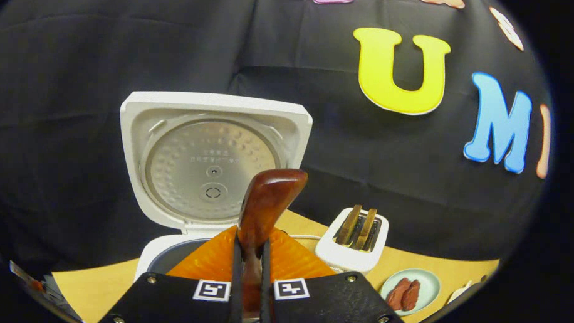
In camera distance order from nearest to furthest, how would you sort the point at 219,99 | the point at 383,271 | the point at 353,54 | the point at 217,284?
1. the point at 217,284
2. the point at 219,99
3. the point at 383,271
4. the point at 353,54

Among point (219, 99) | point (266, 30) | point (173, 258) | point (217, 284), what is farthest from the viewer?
point (266, 30)

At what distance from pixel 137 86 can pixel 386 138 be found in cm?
100.0

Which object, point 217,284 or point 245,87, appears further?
point 245,87

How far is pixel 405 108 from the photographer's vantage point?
0.550 metres

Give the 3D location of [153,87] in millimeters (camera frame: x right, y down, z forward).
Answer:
(-569, -355, 674)

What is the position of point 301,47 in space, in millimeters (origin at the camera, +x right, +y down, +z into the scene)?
(78, -500, 681)

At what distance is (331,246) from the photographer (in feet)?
1.094

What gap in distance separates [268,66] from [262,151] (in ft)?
2.213

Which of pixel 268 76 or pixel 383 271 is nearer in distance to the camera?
pixel 383 271

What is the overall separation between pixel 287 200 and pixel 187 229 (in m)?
0.282

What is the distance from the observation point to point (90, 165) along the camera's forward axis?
1.749 feet

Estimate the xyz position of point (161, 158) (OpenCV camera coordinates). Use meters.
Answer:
(-0.159, 0.000, 0.222)

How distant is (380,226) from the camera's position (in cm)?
39.3

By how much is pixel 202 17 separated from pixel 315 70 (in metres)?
0.659

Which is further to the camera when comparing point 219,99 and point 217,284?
point 219,99

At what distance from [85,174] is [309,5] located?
1257 mm

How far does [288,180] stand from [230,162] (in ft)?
0.609

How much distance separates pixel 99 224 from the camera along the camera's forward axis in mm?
570

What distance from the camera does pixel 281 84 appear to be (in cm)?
75.8

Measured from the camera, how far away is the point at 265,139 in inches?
9.97

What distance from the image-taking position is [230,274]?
8.2cm

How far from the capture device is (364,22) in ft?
1.738
